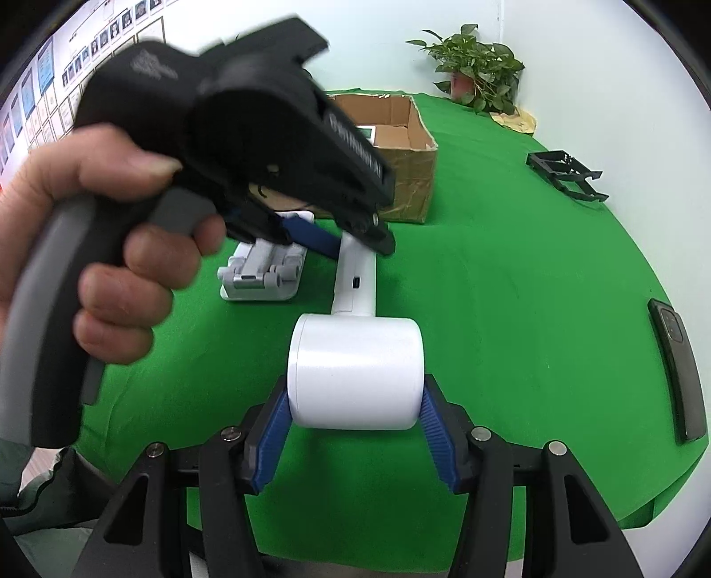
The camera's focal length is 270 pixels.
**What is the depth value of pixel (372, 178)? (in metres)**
About 0.097 metres

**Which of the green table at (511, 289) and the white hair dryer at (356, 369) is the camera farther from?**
The green table

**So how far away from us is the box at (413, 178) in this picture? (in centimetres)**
About 22.2 centimetres

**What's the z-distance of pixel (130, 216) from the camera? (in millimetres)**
About 60 millimetres

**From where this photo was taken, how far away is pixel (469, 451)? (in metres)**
About 0.069 metres

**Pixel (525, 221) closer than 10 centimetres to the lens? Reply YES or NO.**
NO

